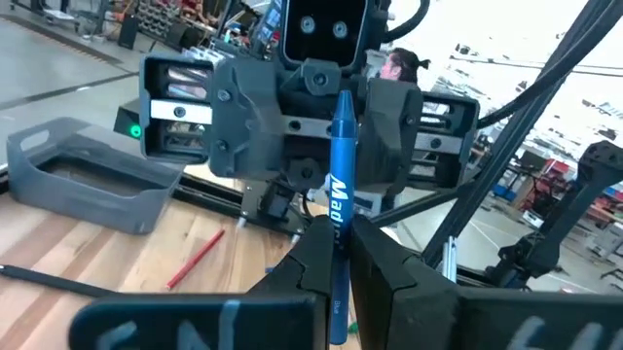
[INFO] true distance the red pencil at (199,256) to the surface at (202,264): 2 cm
[INFO] true distance the grey bin at (88,175) to the blue crayon at (339,166): 56 cm
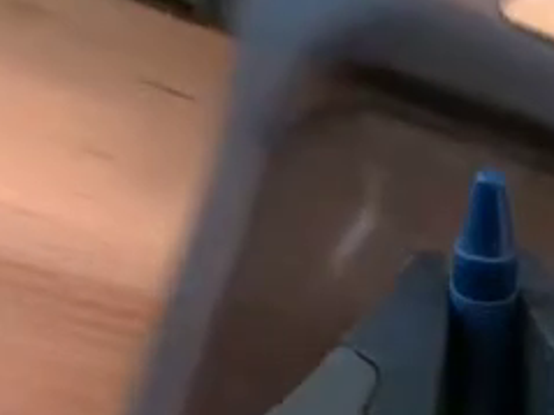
[INFO] true distance the blue crayon at (478,293) to the surface at (207,348): 10 cm
[INFO] true distance the surface at (327,170) to the surface at (529,314): 10 cm
